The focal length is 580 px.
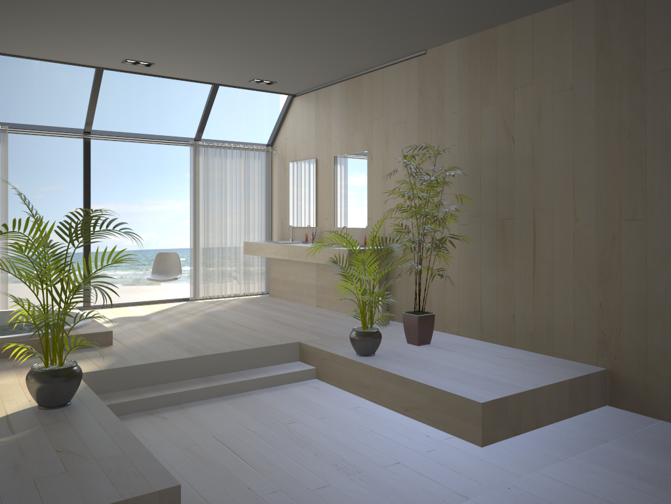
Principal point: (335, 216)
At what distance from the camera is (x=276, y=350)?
197 inches

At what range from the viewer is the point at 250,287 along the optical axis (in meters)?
8.08

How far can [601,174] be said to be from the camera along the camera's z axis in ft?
13.9

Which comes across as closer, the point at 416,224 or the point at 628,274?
the point at 628,274

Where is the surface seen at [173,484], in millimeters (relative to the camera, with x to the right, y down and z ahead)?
(-663, 1097, 2382)

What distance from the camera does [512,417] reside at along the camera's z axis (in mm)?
3594

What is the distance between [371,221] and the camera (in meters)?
6.47

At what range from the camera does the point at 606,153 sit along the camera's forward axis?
4.22 m

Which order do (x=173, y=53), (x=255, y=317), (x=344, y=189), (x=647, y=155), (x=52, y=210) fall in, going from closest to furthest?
1. (x=647, y=155)
2. (x=173, y=53)
3. (x=255, y=317)
4. (x=344, y=189)
5. (x=52, y=210)

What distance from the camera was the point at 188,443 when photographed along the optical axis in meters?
3.50

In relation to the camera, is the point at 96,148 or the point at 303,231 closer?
the point at 303,231

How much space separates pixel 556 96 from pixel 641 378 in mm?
2165

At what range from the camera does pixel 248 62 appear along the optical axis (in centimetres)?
620

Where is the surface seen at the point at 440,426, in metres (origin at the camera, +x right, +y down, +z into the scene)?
(0.67, 1.34, 3.72)

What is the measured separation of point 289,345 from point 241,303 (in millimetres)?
2506

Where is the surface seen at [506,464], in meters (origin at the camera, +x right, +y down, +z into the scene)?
(0.95, 1.36, 3.20)

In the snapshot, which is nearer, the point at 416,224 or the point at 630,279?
the point at 630,279

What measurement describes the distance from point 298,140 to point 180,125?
35.4 ft

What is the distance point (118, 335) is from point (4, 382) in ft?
5.17

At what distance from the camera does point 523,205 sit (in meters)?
4.81

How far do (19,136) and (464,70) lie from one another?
14.1 meters

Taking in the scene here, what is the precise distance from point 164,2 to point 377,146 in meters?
2.75

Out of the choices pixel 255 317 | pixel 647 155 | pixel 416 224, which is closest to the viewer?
pixel 647 155
